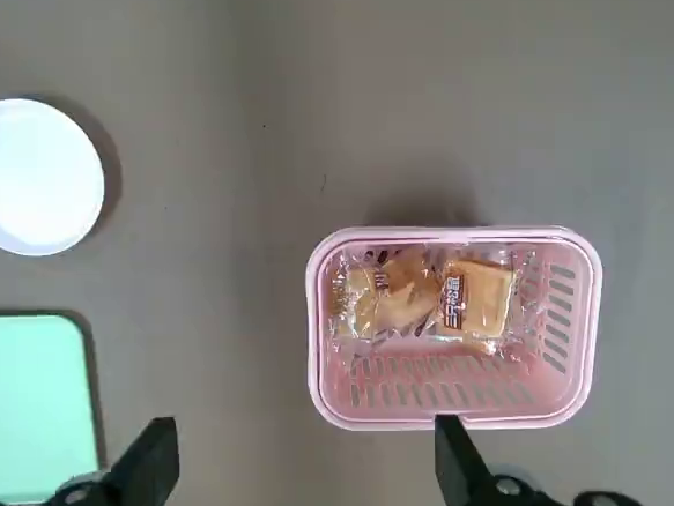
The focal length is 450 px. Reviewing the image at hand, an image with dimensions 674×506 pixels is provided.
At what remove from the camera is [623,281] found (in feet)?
1.865

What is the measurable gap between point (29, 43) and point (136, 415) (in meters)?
0.482

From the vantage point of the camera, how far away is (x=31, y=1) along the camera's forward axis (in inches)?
20.37

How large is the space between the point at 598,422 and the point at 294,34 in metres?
0.635

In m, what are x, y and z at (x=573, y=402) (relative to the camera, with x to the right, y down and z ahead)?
(0.236, 0.150, 0.442)

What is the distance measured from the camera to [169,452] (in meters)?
0.132

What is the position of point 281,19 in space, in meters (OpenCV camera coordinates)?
(-0.064, -0.270, 0.520)

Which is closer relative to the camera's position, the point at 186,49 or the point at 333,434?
the point at 186,49

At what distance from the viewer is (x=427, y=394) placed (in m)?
0.485

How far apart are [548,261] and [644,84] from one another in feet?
0.882

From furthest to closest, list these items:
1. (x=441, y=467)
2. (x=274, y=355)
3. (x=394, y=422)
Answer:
1. (x=274, y=355)
2. (x=394, y=422)
3. (x=441, y=467)

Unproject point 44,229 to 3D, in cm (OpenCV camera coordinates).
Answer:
(-36.5, -2.9, 55.3)

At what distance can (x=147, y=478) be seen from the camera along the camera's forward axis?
115 millimetres

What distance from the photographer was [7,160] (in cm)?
54.0

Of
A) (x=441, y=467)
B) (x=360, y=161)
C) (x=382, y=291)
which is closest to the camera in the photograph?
(x=441, y=467)

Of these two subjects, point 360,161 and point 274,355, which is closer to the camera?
point 360,161

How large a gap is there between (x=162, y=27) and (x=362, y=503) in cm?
66.7

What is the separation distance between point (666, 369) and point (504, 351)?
0.254 m

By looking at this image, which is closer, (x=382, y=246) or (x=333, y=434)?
(x=382, y=246)

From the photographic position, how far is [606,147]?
0.542 metres

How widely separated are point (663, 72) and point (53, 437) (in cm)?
90.3

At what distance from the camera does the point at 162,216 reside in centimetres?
55.7

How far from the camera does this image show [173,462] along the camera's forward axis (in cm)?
13.7
